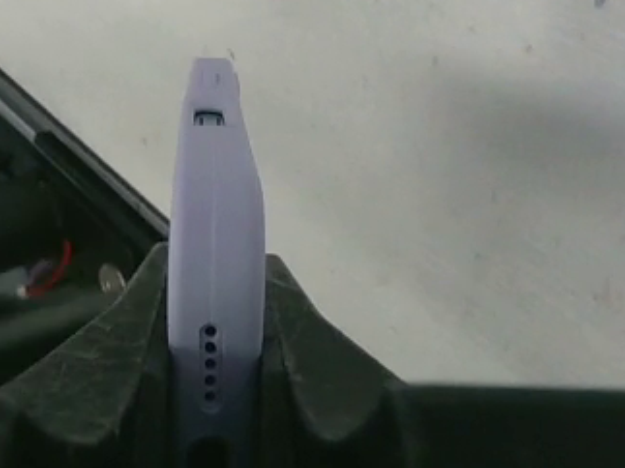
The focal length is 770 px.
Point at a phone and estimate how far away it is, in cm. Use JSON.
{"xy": [213, 292], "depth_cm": 9.7}
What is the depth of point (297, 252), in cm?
39.6
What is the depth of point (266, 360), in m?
0.09
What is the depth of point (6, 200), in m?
0.52
